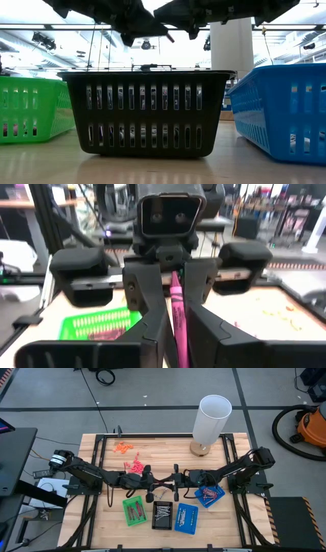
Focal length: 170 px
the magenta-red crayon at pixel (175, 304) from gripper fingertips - 0.3 cm
